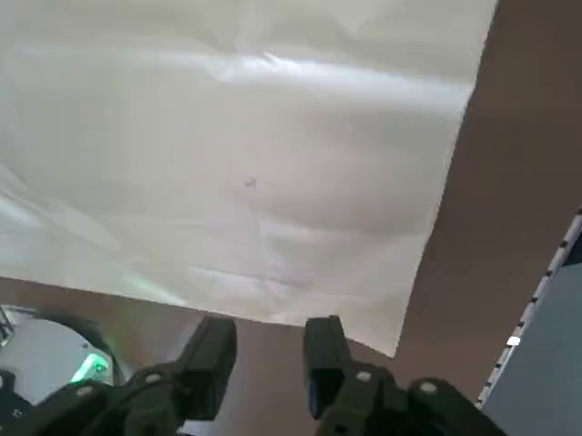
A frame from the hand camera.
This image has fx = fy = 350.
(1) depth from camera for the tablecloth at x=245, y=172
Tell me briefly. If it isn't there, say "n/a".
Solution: The tablecloth at x=245, y=172 appears at a camera distance of 37.8 centimetres.
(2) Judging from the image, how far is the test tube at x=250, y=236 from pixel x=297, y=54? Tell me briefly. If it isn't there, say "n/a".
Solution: n/a
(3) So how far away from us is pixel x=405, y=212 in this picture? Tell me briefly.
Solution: The z-distance from the camera to pixel x=405, y=212 is 37.2 centimetres.
